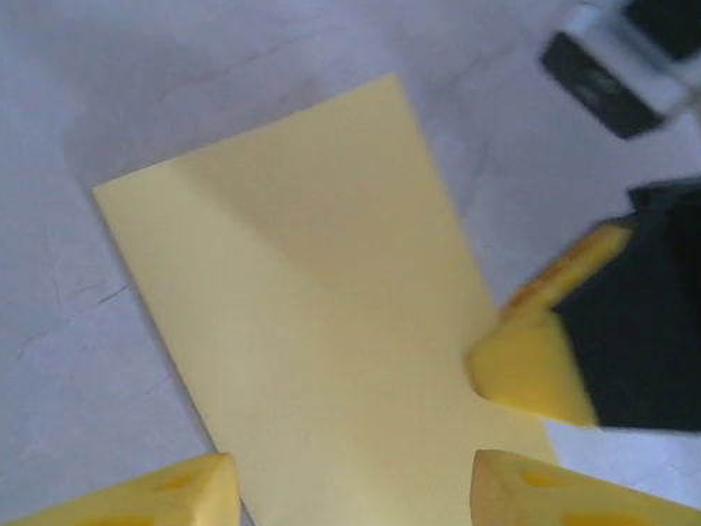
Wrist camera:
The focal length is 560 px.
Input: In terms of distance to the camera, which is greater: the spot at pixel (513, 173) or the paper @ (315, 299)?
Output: The spot at pixel (513, 173) is farther.
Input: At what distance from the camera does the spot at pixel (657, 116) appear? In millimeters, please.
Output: Depth: 159 millimeters.
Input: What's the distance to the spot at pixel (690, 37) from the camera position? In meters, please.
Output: It's about 0.143 meters away.
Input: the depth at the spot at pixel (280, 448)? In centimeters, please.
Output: The spot at pixel (280, 448) sits about 16.8 centimeters away.
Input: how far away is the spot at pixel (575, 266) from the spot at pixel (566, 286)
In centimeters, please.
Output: It's about 1.3 centimeters.
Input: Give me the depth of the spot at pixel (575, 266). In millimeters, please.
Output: 170 millimeters, roughly.
